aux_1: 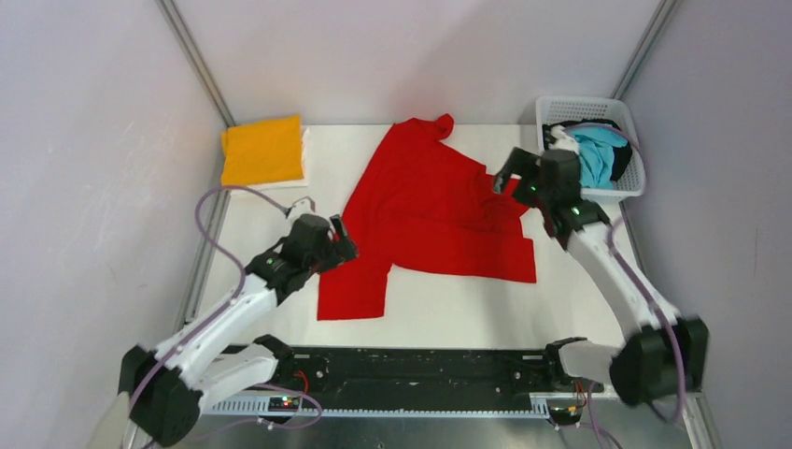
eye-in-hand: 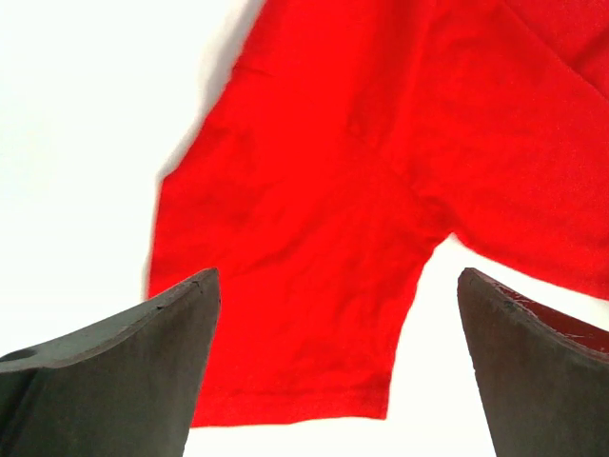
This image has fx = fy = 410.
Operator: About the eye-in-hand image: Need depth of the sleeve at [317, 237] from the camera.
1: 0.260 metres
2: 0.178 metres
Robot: 1: 0.260 metres
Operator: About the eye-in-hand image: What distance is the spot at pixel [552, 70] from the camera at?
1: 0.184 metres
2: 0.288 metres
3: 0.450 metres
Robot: 2: 0.288 metres
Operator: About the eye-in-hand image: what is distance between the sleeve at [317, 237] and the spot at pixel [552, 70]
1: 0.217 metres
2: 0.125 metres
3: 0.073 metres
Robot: 1: 0.217 metres
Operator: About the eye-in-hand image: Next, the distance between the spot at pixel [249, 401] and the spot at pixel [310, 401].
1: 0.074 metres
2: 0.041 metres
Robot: 2: 0.041 metres
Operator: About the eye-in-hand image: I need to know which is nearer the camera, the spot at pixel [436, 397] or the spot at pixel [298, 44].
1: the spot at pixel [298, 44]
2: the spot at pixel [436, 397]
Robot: 1: the spot at pixel [298, 44]
